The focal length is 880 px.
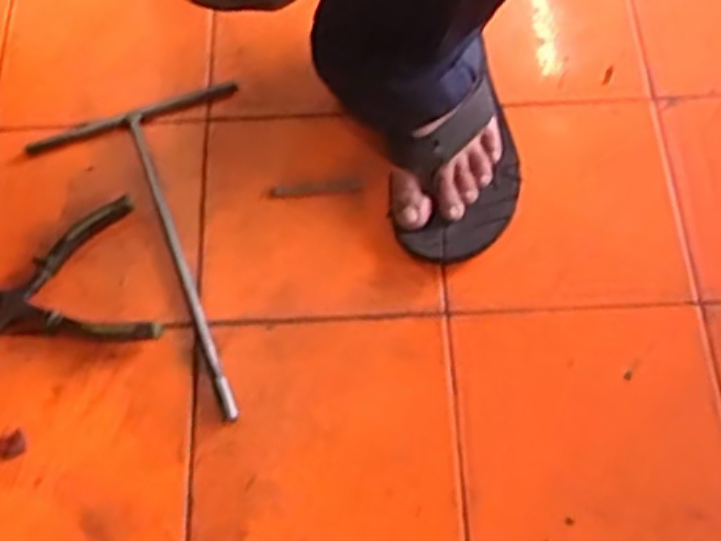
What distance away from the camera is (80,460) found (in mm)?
674

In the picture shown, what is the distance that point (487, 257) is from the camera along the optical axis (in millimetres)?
740

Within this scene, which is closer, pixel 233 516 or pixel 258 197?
pixel 233 516

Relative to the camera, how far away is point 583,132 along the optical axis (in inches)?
31.77

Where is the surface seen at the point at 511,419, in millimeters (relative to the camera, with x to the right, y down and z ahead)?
(116, 114, 682)

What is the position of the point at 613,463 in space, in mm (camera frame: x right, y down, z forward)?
(188, 143, 661)

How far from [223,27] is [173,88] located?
82 millimetres

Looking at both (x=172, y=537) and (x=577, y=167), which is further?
(x=577, y=167)

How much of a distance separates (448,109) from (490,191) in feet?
0.255

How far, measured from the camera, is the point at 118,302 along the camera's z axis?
72.7 centimetres

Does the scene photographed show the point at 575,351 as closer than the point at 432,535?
No

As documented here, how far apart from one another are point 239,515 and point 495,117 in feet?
1.303

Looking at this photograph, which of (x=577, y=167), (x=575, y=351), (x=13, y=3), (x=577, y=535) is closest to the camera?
(x=577, y=535)

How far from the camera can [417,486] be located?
2.171 ft

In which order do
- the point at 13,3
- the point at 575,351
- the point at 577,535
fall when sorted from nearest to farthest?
the point at 577,535
the point at 575,351
the point at 13,3

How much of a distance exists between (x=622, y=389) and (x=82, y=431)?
1.379ft

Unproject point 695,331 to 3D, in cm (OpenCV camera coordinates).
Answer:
(26.7, 4.8, 71.1)

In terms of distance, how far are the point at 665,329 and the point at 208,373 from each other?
1.202ft

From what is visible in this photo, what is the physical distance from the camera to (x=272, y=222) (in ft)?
2.500

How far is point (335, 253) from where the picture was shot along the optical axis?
2.450 feet

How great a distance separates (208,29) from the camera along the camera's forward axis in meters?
0.858

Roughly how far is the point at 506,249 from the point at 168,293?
0.934 feet

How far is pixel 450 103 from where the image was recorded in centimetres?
74.6
